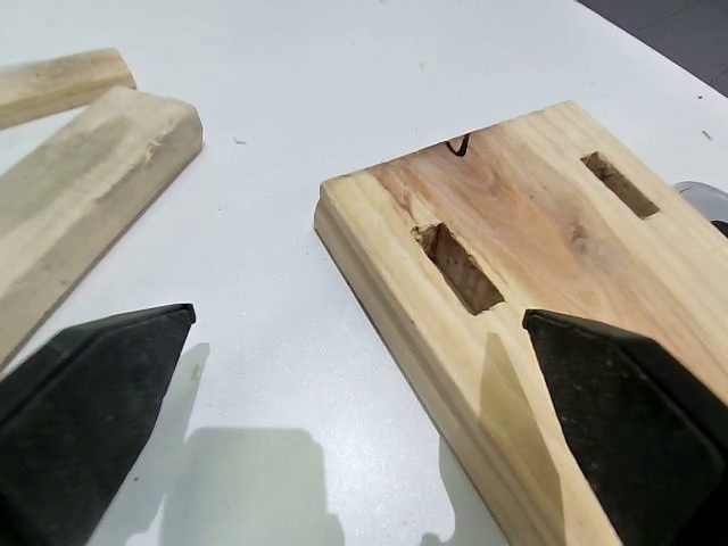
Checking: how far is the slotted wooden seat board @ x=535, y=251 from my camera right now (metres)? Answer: 0.13 metres
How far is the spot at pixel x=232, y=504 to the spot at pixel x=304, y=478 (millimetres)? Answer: 21 millimetres
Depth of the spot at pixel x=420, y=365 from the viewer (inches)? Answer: 4 inches
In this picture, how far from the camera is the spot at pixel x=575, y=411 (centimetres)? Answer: 8 centimetres
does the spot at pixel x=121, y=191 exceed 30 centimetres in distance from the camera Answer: No
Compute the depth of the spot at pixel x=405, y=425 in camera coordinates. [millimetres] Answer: 115 millimetres
